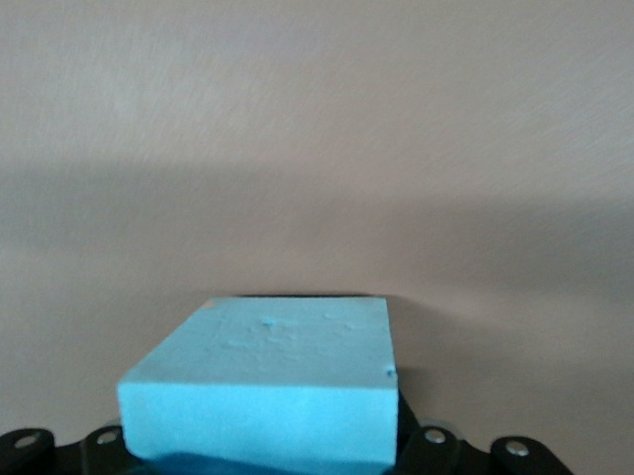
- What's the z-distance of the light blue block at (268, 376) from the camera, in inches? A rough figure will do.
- Around 4 in
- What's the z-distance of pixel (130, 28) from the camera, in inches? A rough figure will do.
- Around 6 in
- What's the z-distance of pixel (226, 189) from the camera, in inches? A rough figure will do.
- Around 6 in
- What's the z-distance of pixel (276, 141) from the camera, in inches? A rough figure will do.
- Around 6 in
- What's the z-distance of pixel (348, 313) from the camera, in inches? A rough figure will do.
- Around 5 in
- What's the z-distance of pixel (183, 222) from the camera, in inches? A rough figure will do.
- Around 6 in
